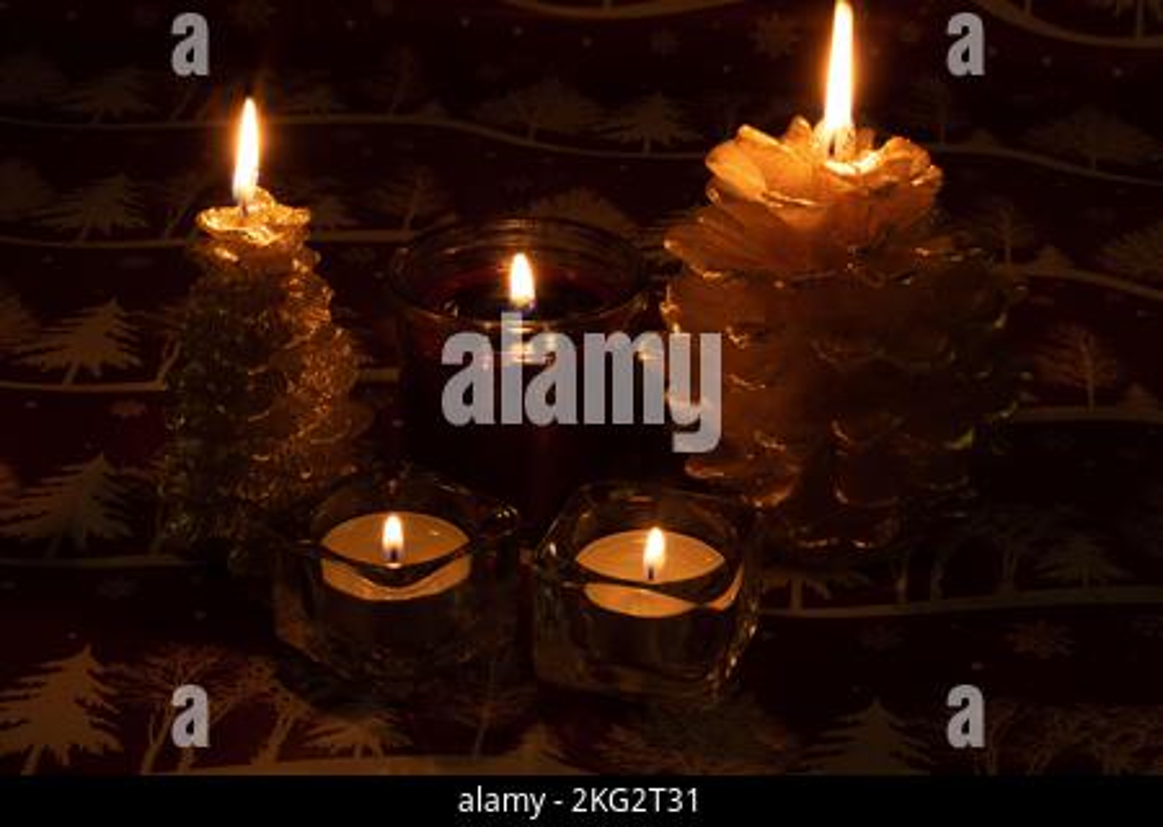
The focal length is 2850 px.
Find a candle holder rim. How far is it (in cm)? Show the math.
Pixel: (513, 223)
Opposite edges: (388, 270), (647, 275)
Apparent span = √((647 − 388)² + (275 − 270)²) = 259 px
Actual span ≈ 6.8 cm
Depth = focal length × actual span / apparent span = 2850 × 6.8 / 259 = 74.8 cm
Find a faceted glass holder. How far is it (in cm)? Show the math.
Pixel: (399, 598)
Opposite edges: (275, 613), (518, 562)
Apparent span = √((518 − 275)² + (613 − 562)²) = 248 px
Actual span ≈ 6.1 cm
Depth = focal length × actual span / apparent span = 2850 × 6.1 / 248 = 70.1 cm
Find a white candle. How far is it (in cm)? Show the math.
Pixel: (649, 572)
Opposite edges: (577, 562), (737, 577)
Apparent span = √((737 − 577)² + (577 − 562)²) = 161 px
Actual span ≈ 4.0 cm
Depth = focal length × actual span / apparent span = 2850 × 4.0 / 161 = 70.8 cm
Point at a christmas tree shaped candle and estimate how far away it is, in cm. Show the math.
Pixel: (257, 376)
Opposite edges: (241, 567), (251, 102)
Apparent span = √((251 − 241)² + (567 − 102)²) = 465 px
Actual span ≈ 11.9 cm
Depth = focal length × actual span / apparent span = 2850 × 11.9 / 465 = 72.9 cm
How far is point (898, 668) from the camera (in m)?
0.711
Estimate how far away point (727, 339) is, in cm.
73.1
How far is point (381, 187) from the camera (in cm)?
93.3
